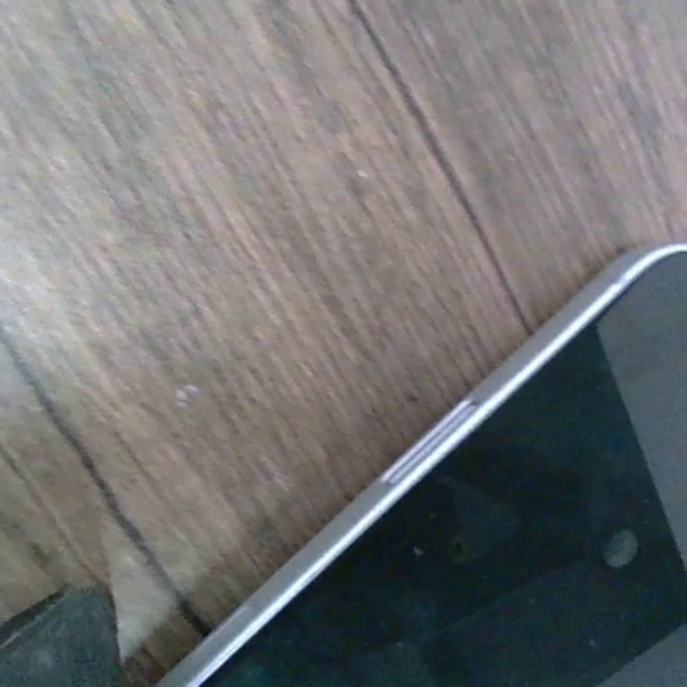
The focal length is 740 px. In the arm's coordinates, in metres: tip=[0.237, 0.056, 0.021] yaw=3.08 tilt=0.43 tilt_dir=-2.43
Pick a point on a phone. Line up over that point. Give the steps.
Phone: pixel (503, 629)
Going straight down, the gripper lands at: (400, 600)
Error right in the image ≈ 0.016 m
Error up in the image ≈ -0.007 m
Image right, in the arm's axes = (cos(yaw), sin(yaw)) = (cos(3.08), sin(3.08)) = (-0.998, 0.062)
Image up, in the arm's axes = (-sin(yaw), cos(yaw)) = (-0.062, -0.998)
Move = error right * image right + error up * image up = 0.016 * (-0.998, 0.062) + (-0.007) * (-0.062, -0.998) = (-0.016, 0.008) m
Target = tip + move = (0.237, 0.056) + (-0.016, 0.008) = (0.221, 0.064) m
Distance to move = sqrt((-0.016)^2 + 0.008^2) = 0.018 m
Lined up already (within 0.02 m)? 0.018 < 0.02, so yes
